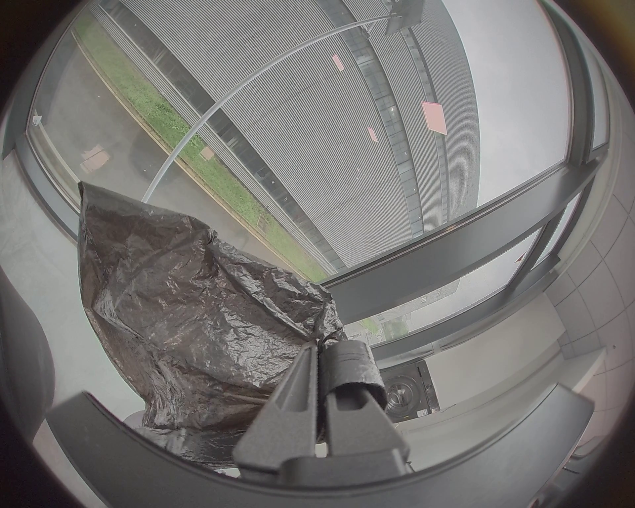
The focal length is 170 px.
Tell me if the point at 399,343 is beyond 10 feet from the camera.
No
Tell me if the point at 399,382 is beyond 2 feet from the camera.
Yes
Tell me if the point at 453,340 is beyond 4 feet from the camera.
Yes
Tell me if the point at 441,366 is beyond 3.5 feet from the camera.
Yes
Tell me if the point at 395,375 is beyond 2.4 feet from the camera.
Yes
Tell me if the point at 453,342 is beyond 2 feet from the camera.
Yes
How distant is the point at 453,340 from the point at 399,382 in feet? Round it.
3
